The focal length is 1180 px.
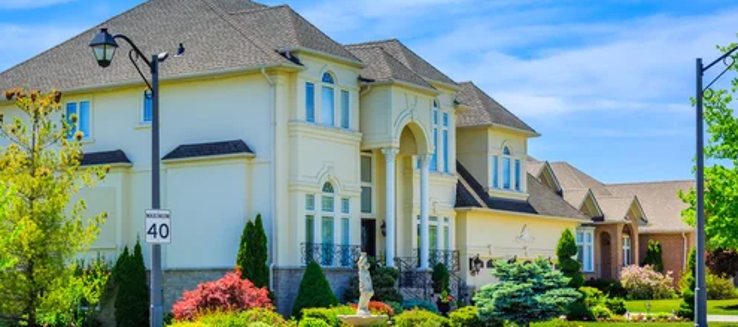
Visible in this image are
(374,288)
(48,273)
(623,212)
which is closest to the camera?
(48,273)

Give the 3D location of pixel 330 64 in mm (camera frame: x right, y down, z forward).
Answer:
(-1212, -3074, 36939)

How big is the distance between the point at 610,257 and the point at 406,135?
27151mm

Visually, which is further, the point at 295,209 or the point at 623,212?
the point at 623,212

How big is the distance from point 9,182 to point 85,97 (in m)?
9.07

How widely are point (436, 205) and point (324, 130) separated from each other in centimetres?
777

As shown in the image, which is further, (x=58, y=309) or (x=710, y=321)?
(x=710, y=321)

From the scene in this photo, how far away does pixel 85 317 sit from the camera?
35408 mm

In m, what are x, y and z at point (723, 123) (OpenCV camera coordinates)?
(10.60, -1.20, 35.57)

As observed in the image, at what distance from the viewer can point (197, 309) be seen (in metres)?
30.6

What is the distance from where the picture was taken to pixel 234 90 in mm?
36096

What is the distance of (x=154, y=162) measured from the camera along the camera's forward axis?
23.0m

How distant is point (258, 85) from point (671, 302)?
90.8ft

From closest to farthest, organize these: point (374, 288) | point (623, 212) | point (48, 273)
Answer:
point (48, 273)
point (374, 288)
point (623, 212)

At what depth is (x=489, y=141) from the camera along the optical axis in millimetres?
48299

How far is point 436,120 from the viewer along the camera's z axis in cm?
4272

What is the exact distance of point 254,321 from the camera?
2912cm

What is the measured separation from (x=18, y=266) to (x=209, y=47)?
9.70 m

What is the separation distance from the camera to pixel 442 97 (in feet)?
142

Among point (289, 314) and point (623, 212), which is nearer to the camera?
point (289, 314)

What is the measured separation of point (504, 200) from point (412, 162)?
28.9 feet

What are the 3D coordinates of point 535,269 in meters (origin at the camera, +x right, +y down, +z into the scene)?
(3.98, 2.53, 28.27)

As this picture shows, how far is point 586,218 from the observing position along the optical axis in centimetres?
5560
